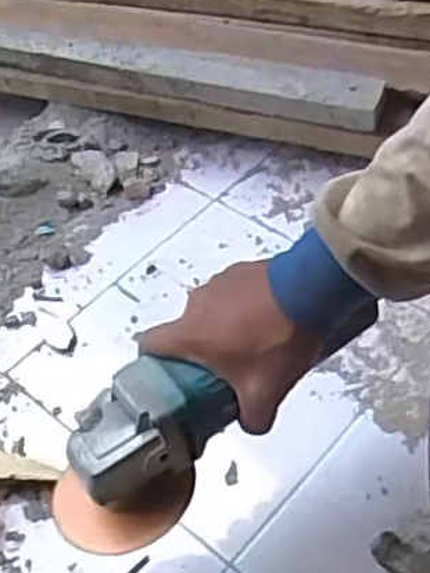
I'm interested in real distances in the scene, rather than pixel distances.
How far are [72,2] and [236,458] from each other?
653mm

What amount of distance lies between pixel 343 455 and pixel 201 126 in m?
0.439

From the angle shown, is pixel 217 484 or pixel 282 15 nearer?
pixel 217 484

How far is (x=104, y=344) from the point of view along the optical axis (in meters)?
0.800

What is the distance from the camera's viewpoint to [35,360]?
795mm

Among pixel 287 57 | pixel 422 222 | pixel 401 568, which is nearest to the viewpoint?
pixel 422 222

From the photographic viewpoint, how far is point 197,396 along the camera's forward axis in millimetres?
523

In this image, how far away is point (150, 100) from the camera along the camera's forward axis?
0.942 m

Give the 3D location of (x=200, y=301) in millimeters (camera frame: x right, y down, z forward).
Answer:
(-9, 10, 536)

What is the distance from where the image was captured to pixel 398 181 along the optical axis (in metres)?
0.462

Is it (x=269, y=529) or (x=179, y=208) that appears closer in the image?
(x=269, y=529)

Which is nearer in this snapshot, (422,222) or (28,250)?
(422,222)

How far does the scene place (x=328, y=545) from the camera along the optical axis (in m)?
0.632

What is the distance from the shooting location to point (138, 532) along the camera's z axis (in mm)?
534

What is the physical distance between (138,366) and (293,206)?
1.287 ft

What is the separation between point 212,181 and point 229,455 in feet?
1.174

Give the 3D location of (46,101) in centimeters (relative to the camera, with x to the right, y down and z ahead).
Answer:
(-21.3, -23.5, 102.5)

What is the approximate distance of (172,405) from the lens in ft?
1.684

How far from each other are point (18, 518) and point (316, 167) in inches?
19.24

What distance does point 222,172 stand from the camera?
0.940 meters

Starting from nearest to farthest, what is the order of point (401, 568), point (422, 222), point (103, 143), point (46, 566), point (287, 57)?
point (422, 222)
point (401, 568)
point (46, 566)
point (287, 57)
point (103, 143)

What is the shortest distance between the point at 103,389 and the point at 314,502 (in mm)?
223

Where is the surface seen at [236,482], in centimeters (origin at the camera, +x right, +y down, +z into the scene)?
(1.9, 16.1, 67.9)
